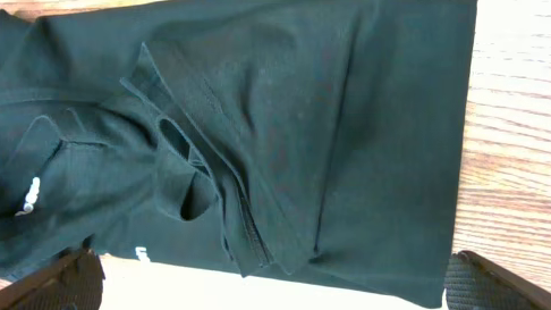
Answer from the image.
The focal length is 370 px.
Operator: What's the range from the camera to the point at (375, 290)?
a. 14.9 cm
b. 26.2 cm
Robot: b.
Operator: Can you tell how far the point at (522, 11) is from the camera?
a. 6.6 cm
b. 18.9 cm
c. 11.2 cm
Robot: b.
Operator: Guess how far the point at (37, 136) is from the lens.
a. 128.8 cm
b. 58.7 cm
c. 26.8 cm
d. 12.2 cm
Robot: c.
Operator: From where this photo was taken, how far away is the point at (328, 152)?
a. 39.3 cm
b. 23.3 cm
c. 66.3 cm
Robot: b.
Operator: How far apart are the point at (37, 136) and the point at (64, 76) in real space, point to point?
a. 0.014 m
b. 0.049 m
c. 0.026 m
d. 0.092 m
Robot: b.
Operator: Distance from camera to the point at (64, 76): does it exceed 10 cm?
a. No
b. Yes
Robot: b.
